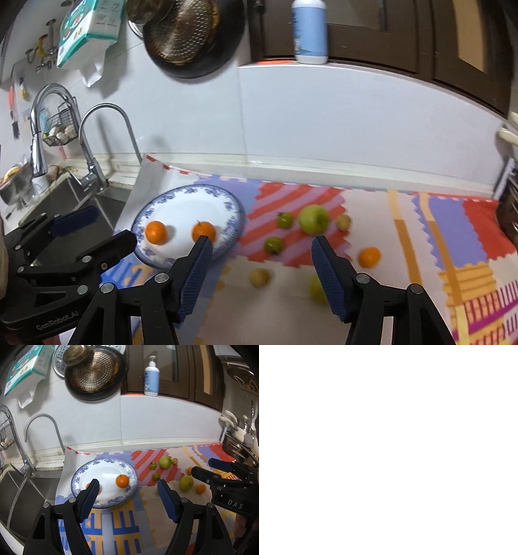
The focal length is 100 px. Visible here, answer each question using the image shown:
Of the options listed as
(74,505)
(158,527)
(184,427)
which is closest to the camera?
(74,505)

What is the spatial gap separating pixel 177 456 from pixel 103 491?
348 millimetres

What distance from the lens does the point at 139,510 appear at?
0.23m

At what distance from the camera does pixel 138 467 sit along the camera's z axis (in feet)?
1.20

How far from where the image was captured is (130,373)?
0.32 metres

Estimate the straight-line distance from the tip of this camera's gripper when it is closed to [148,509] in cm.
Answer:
15.5

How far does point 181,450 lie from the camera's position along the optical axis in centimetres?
45.0

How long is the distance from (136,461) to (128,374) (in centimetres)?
37.5

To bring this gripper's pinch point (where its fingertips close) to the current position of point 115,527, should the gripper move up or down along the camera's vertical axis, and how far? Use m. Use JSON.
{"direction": "down", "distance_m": 0.137}

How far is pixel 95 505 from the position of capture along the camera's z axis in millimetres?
225

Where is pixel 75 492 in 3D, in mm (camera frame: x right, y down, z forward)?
(-158, 112, 251)

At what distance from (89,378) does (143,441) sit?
13.39 inches

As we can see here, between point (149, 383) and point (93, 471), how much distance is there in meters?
0.40

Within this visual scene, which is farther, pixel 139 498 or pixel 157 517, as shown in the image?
pixel 139 498

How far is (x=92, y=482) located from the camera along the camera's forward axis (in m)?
0.10

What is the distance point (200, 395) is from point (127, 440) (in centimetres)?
50.9

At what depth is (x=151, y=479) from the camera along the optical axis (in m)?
0.32

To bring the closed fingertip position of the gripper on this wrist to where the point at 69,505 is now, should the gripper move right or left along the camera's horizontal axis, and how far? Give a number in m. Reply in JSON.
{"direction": "left", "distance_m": 0.047}

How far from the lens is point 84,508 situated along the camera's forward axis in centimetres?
6.9

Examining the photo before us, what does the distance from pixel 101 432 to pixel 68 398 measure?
202 millimetres

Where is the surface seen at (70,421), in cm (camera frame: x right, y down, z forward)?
(-23.3, -13.7, 33.9)

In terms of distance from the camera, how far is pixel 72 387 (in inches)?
9.50

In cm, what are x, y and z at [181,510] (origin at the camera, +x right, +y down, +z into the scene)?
(4.3, 4.5, 6.3)

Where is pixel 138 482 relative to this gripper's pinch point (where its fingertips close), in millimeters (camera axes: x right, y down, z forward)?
(31, 54, 177)

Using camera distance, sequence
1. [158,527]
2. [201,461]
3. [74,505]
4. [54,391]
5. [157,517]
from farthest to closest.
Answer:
[201,461] → [54,391] → [157,517] → [158,527] → [74,505]

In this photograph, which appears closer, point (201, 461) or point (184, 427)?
point (201, 461)

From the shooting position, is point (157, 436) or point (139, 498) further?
point (157, 436)
